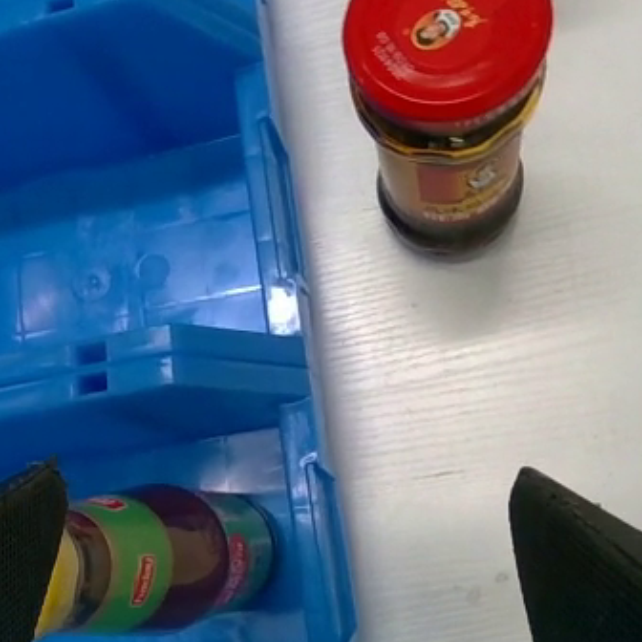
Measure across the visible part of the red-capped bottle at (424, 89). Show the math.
Real size ≈ 6.1 cm
Opposite edges: (350, 89), (541, 89)
Size in the image = 541 - 350 = 191 px
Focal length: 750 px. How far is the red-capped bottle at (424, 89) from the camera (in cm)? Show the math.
Distance = focal length * real size / size in the image = 750 * 6.1 / 191 = 24.0 cm
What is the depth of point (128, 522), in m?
0.214
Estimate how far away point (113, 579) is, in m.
0.198
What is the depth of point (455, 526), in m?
0.339
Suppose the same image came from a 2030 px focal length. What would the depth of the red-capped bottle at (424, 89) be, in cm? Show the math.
Distance = focal length * real size / size in the image = 2030 * 6.1 / 191 = 64.8 cm
